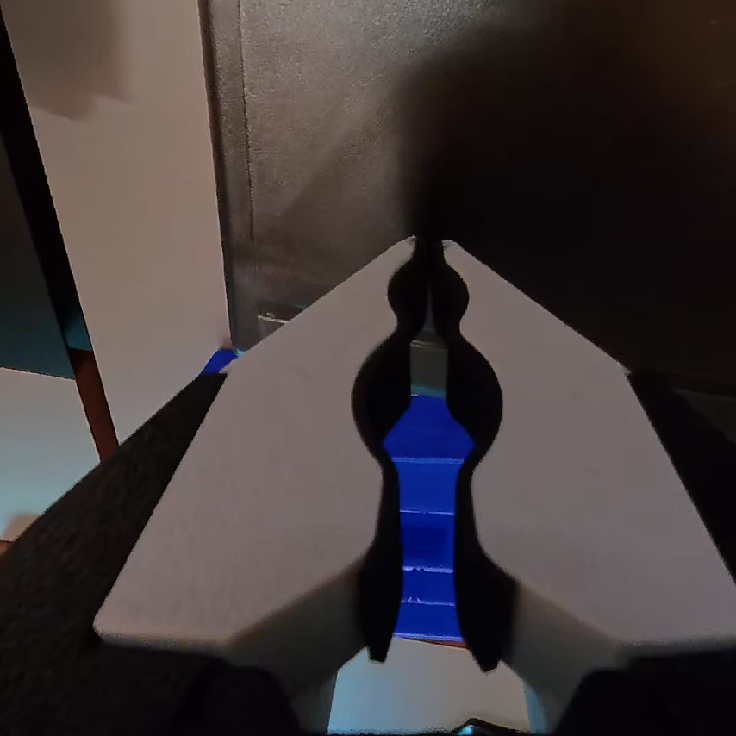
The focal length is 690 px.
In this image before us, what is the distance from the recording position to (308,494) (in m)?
0.081

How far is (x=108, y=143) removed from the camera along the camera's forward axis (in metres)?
0.400

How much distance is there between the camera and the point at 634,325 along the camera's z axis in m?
0.153

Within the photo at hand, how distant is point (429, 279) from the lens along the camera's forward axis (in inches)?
5.17

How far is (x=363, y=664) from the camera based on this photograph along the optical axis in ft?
2.568

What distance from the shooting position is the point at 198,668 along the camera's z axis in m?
0.066

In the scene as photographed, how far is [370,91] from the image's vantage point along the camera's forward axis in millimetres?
127

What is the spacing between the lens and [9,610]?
0.236ft
